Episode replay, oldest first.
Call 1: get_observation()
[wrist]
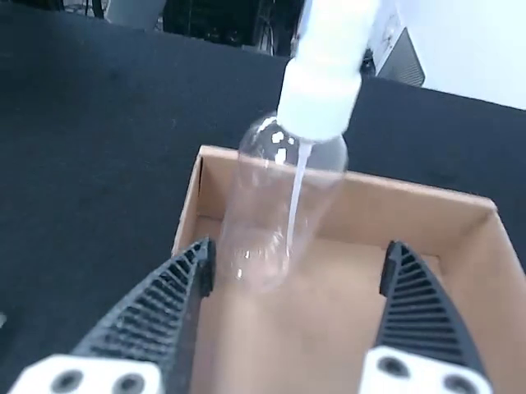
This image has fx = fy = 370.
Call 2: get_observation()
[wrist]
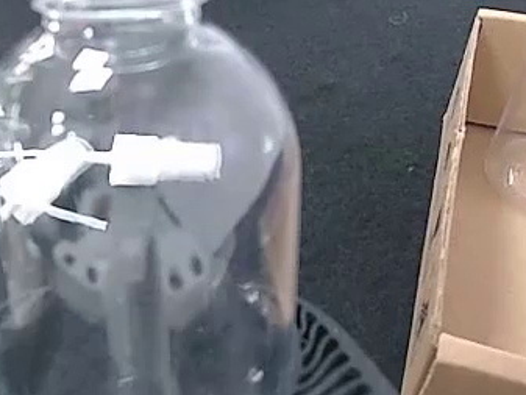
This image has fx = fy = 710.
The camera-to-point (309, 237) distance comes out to 27.6 cm.
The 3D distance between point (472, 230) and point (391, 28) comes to 13.1 cm.
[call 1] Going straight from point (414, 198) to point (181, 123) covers 18.4 cm.
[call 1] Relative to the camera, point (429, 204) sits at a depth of 21.7 cm.
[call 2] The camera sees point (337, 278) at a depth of 26.4 cm.
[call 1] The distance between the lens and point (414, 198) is 21.7 cm.
